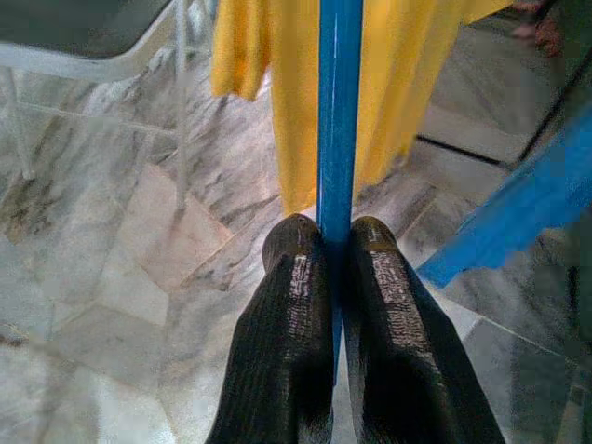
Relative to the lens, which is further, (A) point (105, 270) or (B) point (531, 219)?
(A) point (105, 270)

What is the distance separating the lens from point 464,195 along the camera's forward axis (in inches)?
40.40

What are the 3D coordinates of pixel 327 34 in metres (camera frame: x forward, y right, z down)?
(0.075, 0.006, -0.037)

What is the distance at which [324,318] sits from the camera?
0.062 metres

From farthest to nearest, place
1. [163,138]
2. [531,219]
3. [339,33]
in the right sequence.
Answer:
[163,138], [531,219], [339,33]

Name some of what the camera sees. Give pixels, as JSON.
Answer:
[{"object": "thin blue wire hanger", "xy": [338, 119]}]

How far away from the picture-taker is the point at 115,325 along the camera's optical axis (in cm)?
82.6

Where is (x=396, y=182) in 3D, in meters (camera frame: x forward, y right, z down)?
(1.042, 0.276, -0.107)

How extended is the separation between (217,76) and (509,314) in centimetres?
82.4

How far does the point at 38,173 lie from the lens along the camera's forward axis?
3.264ft

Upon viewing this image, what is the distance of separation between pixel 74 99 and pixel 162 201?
48.4cm

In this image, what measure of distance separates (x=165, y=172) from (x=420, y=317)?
3.400ft

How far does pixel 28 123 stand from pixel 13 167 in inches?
6.11

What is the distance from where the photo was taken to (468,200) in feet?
3.344

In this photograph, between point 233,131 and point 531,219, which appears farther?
point 233,131

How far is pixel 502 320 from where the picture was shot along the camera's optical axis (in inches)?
34.52

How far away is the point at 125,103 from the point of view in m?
1.141

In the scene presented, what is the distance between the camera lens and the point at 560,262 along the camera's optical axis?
0.951 m
